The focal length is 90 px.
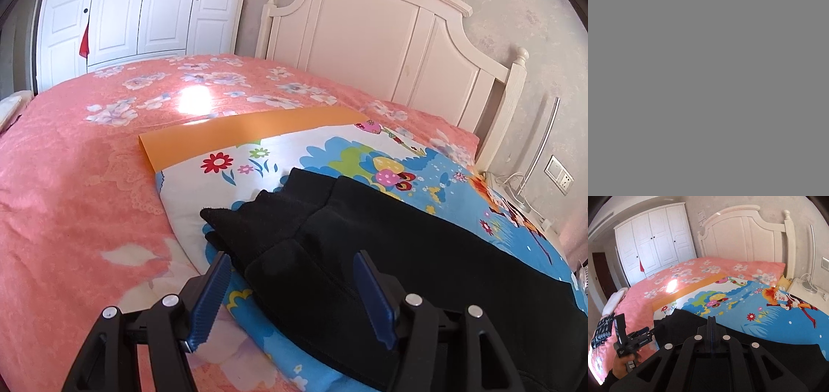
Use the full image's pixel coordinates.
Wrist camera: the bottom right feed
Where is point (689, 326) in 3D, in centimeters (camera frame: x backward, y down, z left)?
(-30.9, 10.5, 6.7)

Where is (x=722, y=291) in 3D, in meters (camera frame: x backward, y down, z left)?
(-0.524, -0.027, -0.078)

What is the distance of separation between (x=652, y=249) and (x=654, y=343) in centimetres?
189.2

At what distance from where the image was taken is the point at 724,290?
52.4 centimetres

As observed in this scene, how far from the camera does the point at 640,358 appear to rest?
0.740 feet

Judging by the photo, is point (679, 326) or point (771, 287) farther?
point (771, 287)

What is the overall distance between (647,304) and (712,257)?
1.163 metres

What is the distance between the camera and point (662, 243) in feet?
5.032

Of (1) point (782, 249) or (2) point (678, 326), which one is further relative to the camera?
(1) point (782, 249)

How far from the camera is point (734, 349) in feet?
0.211

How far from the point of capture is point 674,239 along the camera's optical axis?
64.14 inches

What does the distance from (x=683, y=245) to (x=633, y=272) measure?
1.236 meters

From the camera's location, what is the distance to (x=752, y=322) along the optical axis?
0.286 meters

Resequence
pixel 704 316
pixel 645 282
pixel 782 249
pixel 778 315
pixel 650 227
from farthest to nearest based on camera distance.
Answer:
pixel 650 227 → pixel 645 282 → pixel 782 249 → pixel 704 316 → pixel 778 315

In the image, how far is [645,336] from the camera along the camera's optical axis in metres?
0.197

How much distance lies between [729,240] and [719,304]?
91.1 cm

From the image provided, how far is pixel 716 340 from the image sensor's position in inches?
3.17

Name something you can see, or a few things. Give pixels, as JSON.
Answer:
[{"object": "white bedside table", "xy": [801, 293]}]
